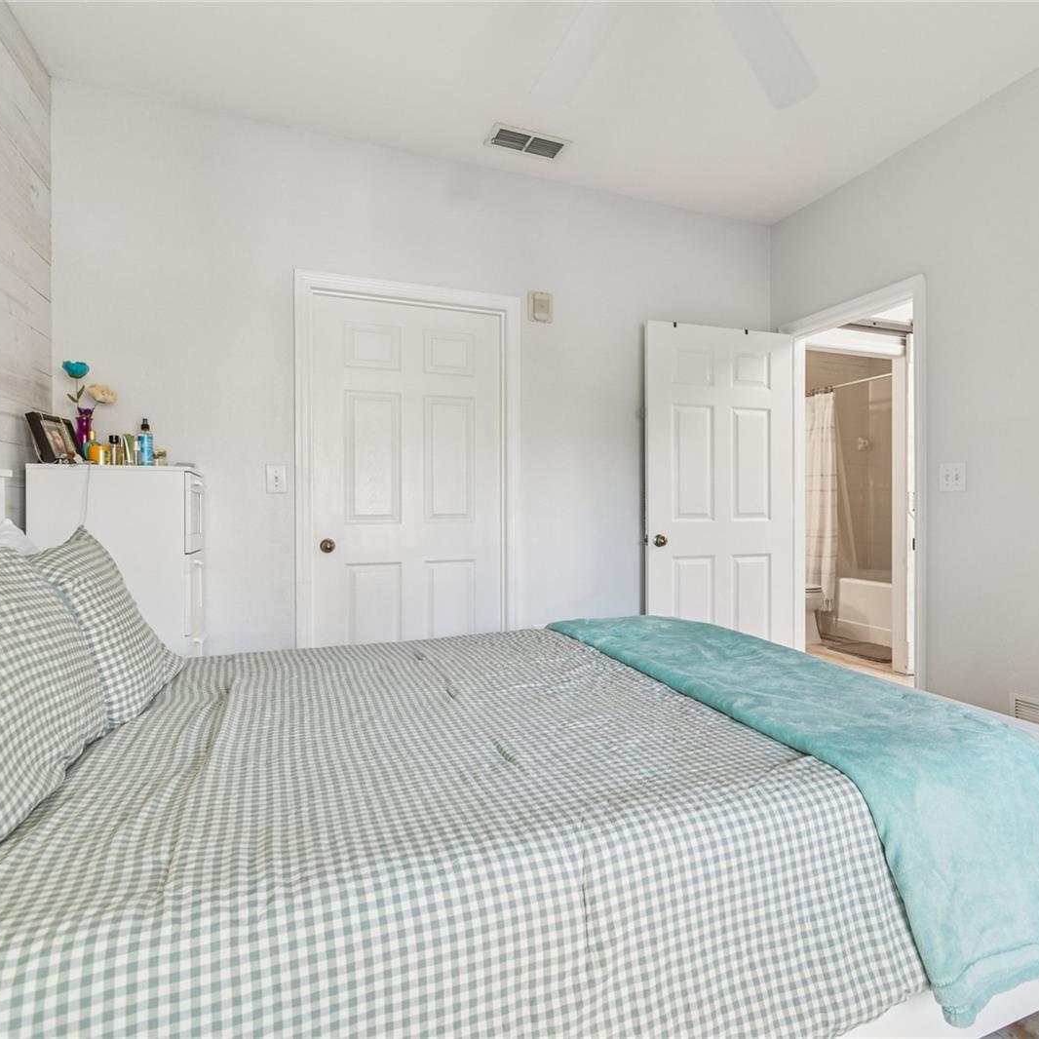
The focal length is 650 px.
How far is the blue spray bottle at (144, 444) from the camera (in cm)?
244.9
